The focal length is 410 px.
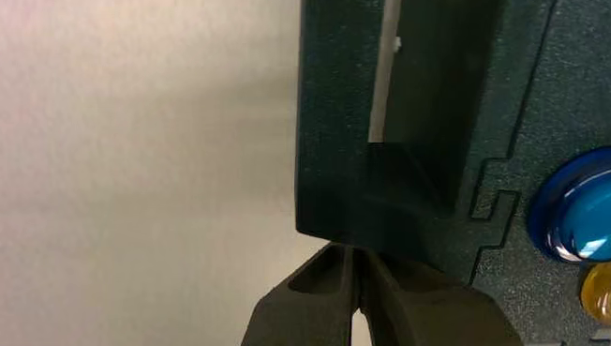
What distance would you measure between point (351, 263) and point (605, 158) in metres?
0.065

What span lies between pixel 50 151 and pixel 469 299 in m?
0.170

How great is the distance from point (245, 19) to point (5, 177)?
0.401 feet

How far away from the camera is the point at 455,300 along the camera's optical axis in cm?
8.1

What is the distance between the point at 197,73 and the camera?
161 millimetres

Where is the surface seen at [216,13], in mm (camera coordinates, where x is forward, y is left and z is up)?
(151, 32, 59)

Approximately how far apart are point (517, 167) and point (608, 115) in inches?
0.89

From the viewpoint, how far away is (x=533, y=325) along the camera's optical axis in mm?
116

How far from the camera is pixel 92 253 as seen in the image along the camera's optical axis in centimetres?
19.8

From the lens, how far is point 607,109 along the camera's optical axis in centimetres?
8.7

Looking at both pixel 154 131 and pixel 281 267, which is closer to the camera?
pixel 154 131

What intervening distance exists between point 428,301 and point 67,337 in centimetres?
21.6

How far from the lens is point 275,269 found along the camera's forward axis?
20.8cm

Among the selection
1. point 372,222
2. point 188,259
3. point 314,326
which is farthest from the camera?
point 188,259

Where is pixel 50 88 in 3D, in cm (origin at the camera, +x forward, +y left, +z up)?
(16.1, 9.8, 3.2)

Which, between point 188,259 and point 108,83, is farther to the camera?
point 188,259

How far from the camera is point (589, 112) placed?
0.287 ft

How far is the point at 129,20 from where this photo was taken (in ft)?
0.496

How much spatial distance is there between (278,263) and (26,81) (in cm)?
13.1

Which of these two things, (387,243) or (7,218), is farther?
(7,218)

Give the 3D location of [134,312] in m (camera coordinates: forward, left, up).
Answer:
(0.216, 0.089, -0.073)

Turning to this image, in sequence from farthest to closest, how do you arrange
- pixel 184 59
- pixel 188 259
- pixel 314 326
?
pixel 188 259 > pixel 184 59 > pixel 314 326

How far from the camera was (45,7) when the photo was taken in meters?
0.148
